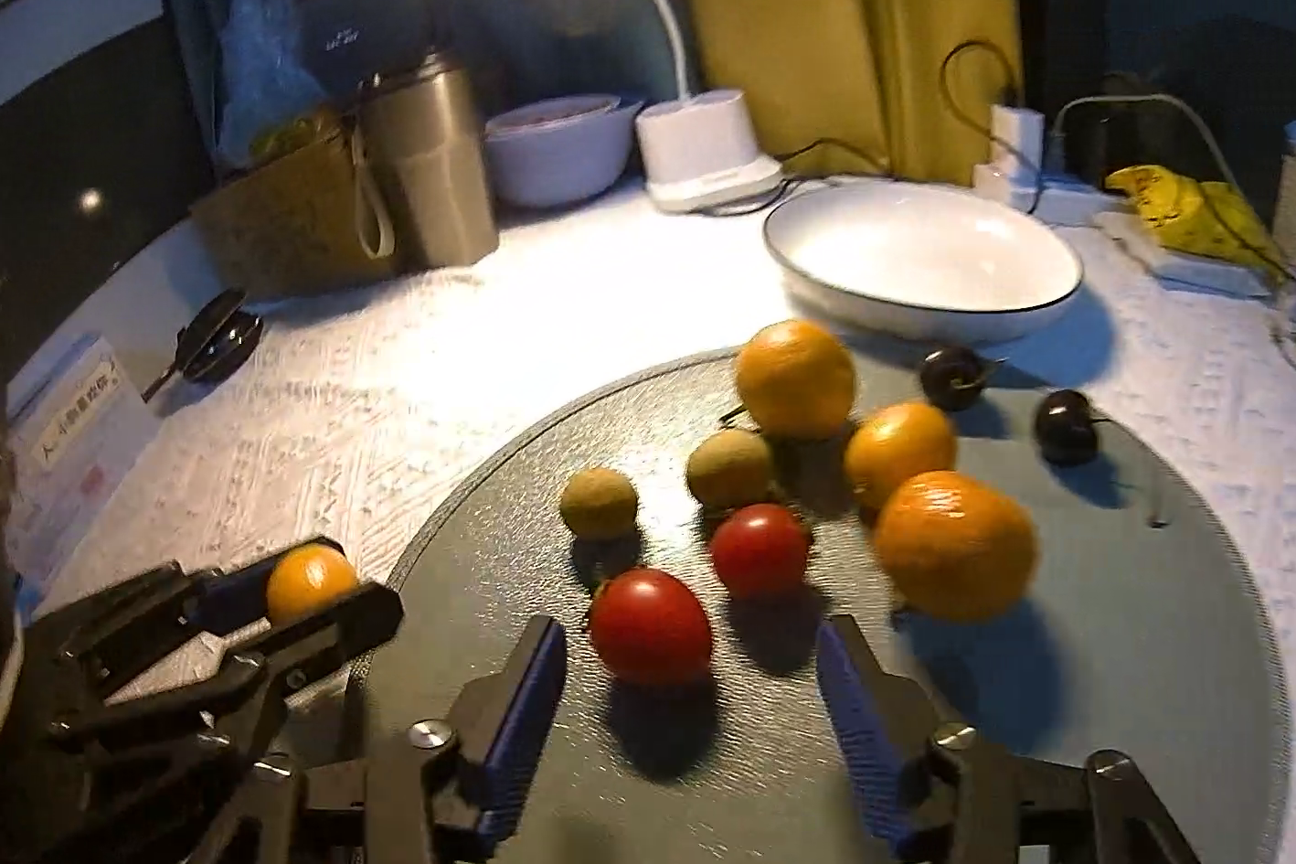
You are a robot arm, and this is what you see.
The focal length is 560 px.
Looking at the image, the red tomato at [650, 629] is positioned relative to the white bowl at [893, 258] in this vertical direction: down.
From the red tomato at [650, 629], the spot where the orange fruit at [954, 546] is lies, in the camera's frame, 0.072 m right, 0.020 m up and 0.009 m back.
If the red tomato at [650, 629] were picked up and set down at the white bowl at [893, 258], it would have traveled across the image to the right.
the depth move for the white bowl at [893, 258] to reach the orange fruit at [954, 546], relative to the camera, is closer
